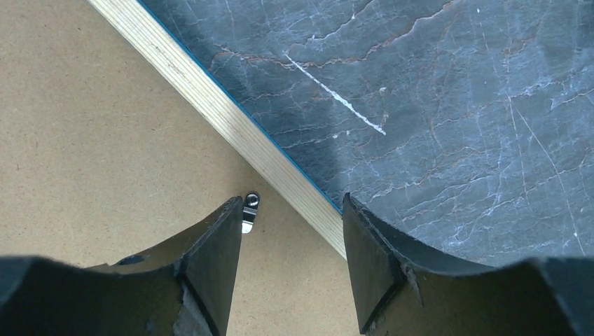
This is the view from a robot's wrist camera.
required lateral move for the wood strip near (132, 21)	Left.
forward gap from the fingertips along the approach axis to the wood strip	50 mm.
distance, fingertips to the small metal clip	21 mm.
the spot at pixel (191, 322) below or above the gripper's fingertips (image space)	Below.
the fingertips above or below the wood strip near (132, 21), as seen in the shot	Below.
